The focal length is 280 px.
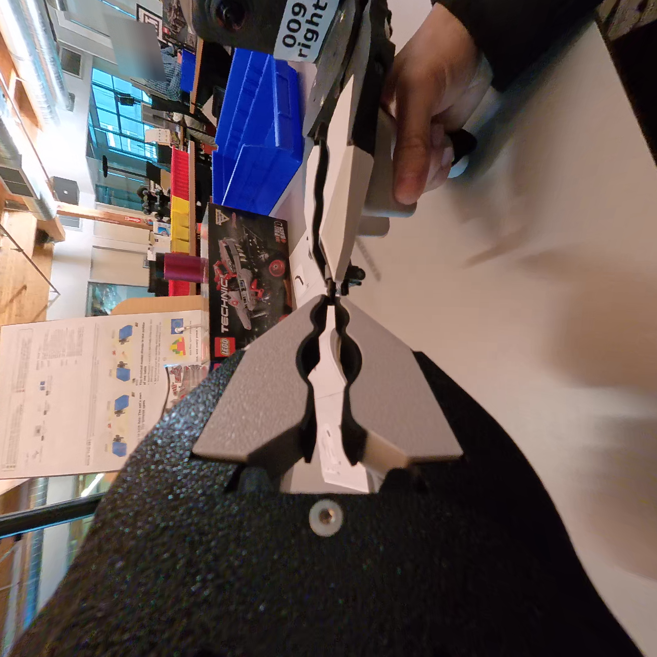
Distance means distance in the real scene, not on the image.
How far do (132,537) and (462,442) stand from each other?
0.234 ft

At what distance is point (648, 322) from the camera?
13.4cm

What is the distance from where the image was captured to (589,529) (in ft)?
0.50

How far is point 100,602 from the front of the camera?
41mm

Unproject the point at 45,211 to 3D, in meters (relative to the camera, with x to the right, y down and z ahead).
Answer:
(-4.844, -1.999, 4.715)

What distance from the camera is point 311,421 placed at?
75 mm

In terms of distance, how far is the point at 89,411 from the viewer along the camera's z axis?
0.51 meters

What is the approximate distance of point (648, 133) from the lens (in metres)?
0.14

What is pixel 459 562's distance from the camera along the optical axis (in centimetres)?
4.5

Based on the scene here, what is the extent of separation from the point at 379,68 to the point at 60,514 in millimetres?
1038

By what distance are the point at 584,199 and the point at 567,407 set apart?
0.390 feet

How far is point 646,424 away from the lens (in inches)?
5.28

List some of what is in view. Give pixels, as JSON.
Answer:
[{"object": "small black pin", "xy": [330, 288]}]

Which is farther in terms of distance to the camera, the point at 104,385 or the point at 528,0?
the point at 104,385

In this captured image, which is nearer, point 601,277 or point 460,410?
point 460,410

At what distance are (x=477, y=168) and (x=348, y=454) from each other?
0.759ft

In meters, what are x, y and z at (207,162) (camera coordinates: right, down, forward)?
(-1.761, -2.406, 4.001)
